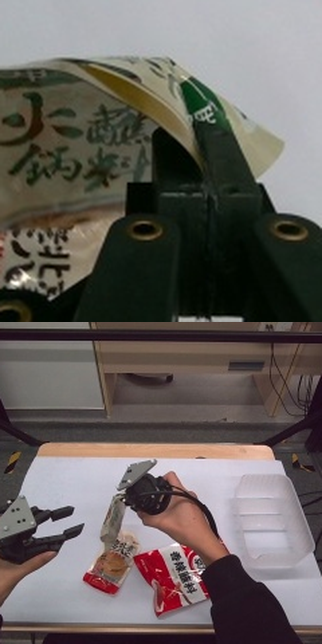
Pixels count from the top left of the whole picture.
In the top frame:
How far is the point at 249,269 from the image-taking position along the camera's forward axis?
7.9 cm

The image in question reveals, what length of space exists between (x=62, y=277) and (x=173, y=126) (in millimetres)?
177

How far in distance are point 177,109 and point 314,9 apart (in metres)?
0.355

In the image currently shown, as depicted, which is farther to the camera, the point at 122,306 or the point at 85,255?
the point at 85,255

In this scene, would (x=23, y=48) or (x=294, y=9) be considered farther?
(x=294, y=9)

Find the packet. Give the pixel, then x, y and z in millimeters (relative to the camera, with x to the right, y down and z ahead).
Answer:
(25, 138), at (-42, -7, 135)

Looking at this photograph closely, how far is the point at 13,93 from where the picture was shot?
0.116 m

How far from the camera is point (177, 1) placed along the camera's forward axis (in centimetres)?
37.0

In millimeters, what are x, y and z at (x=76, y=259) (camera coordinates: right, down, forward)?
(-48, 56, 257)

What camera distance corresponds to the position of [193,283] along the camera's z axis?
0.085 m

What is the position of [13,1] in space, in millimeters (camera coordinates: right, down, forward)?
(-112, -122, 327)

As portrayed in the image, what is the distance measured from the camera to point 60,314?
0.061 m

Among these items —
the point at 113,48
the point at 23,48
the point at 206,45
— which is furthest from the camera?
the point at 206,45

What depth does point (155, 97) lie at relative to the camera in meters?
0.103

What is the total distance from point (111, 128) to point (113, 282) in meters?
0.078

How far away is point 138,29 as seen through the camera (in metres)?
0.347

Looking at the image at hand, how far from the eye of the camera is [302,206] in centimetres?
32.0

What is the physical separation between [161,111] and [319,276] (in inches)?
2.01
